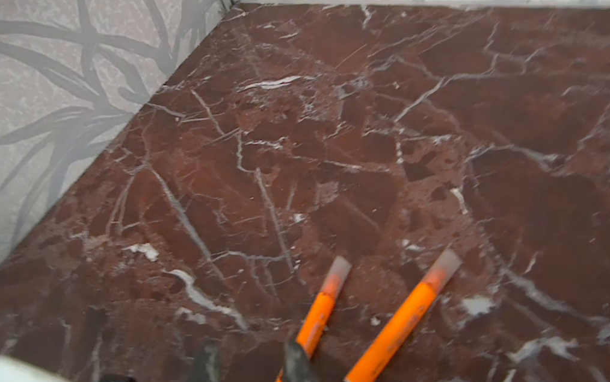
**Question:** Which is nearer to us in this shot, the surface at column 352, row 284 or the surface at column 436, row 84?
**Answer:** the surface at column 352, row 284

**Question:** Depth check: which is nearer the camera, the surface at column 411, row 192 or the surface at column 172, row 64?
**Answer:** the surface at column 411, row 192

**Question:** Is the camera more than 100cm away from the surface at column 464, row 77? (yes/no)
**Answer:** no

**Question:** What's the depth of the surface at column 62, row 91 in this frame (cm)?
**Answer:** 59.6cm

